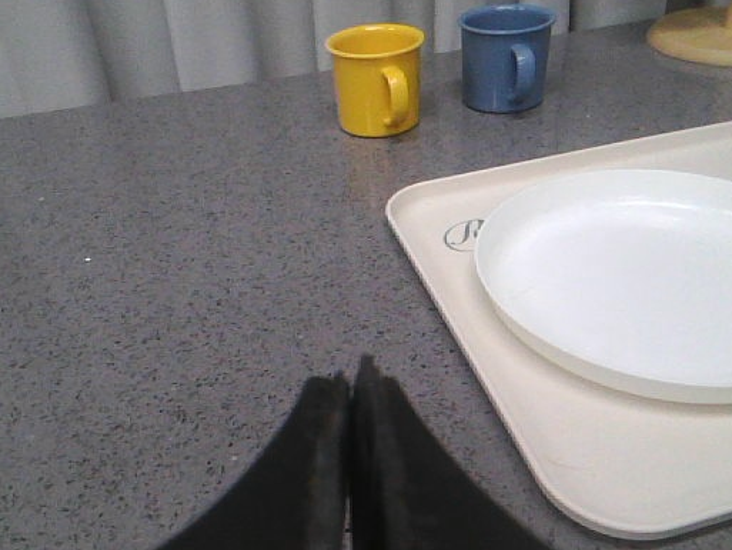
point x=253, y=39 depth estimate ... 67.7 centimeters.
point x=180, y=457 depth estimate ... 30.0 centimeters.
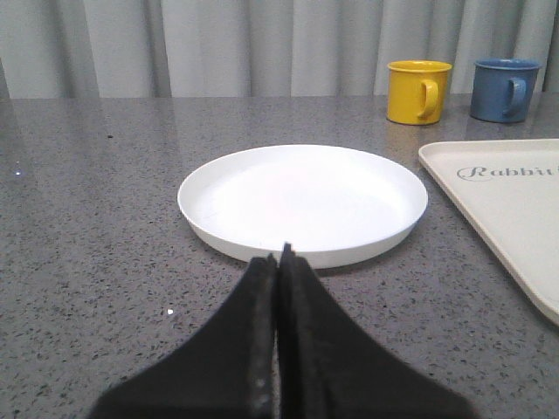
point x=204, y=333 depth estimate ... 7.9 centimeters.
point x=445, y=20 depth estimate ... 67.6 centimeters.
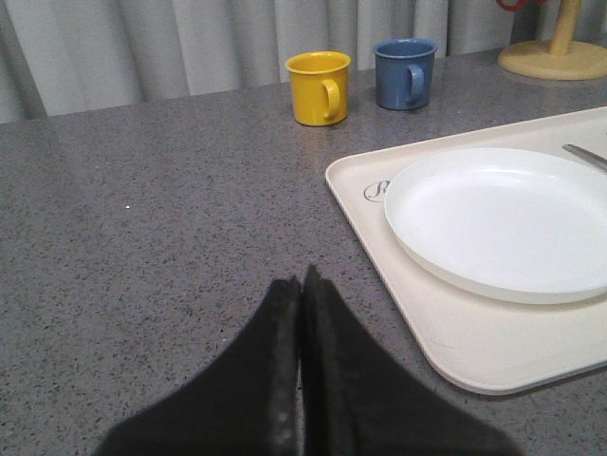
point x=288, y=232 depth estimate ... 38.9 centimeters.
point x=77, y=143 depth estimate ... 57.5 centimeters.
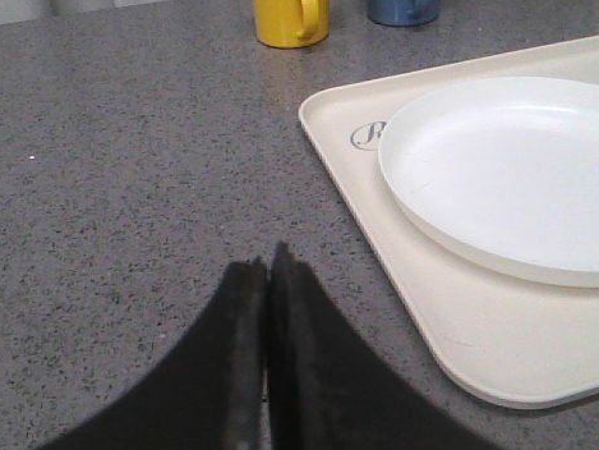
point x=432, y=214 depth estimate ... 35.8 centimeters.
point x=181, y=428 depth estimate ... 6.8 centimeters.
